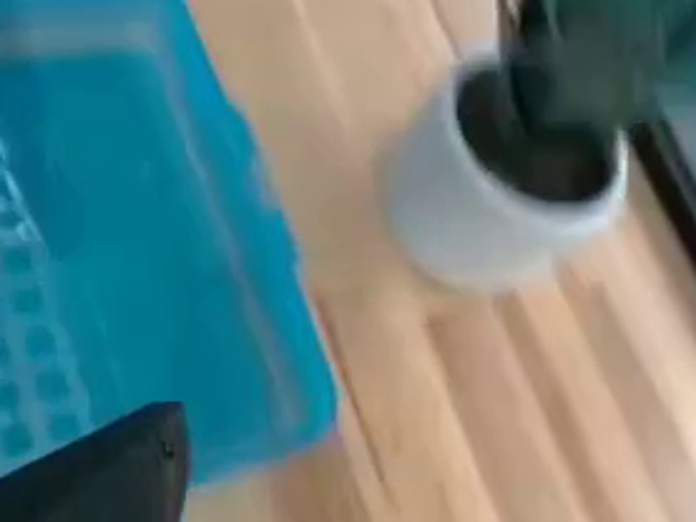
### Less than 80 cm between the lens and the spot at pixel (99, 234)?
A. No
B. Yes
B.

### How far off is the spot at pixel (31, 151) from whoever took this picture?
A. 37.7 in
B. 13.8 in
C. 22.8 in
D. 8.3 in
B.

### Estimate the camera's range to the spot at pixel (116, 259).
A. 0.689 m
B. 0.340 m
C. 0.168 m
B.

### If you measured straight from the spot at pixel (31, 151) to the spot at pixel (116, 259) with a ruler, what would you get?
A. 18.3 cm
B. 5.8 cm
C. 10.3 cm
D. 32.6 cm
B.

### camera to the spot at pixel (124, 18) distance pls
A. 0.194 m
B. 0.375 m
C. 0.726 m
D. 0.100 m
B.

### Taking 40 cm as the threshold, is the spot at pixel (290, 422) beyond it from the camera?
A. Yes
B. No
B.

